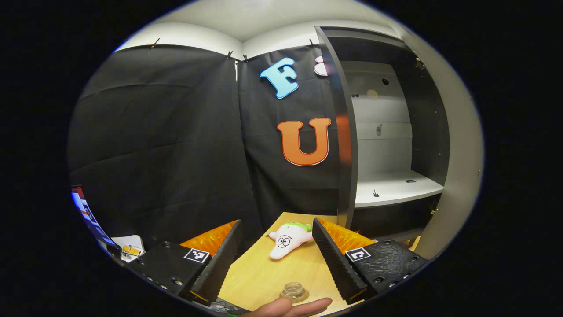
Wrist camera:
Operator: i need the depth for the spot at 265,93
Robot: About 0.795m
Operator: What's the range from the camera to the white plush toy seen at 288,240?
Robot: About 0.462m
Operator: Is it the spot at 370,114 or the cabinet seen at 396,189 that's farther from the camera?
Robot: The spot at 370,114
Operator: How far from the camera would you say the spot at 260,203 is?
Robot: About 0.902m
